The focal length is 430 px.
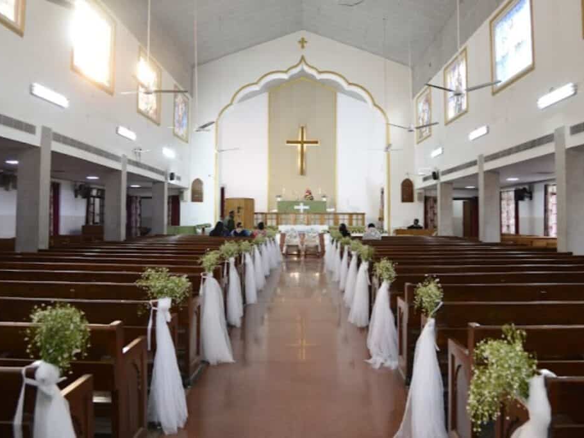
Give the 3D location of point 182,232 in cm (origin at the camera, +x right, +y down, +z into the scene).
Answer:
(-423, 52, 1645)

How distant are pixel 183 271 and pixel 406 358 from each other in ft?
8.07

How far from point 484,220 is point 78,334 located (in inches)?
422

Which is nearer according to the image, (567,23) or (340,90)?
(567,23)

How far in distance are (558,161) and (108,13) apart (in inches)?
386

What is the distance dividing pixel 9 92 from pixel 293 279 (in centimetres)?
596

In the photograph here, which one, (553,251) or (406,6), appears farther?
(406,6)

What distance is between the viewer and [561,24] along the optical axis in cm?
724

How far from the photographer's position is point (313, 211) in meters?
17.6

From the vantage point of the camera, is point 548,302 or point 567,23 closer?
point 548,302

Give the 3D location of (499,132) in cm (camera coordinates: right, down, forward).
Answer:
(471, -196, 970)

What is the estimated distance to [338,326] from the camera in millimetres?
5279

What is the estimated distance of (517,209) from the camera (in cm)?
1518

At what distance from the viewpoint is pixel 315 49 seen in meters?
17.2

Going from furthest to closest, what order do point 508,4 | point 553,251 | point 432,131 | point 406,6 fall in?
point 432,131, point 406,6, point 508,4, point 553,251

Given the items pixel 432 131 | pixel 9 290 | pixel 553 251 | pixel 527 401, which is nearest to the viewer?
pixel 527 401

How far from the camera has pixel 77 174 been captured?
464 inches

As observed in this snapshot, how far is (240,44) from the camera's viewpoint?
1646 cm

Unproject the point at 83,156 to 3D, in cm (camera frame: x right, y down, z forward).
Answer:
(-431, -129, 881)

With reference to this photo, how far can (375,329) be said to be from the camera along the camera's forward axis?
4065 millimetres

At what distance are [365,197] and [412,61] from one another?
244 inches

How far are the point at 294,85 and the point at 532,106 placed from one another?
13.2 metres

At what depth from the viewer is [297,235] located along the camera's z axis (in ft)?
48.1
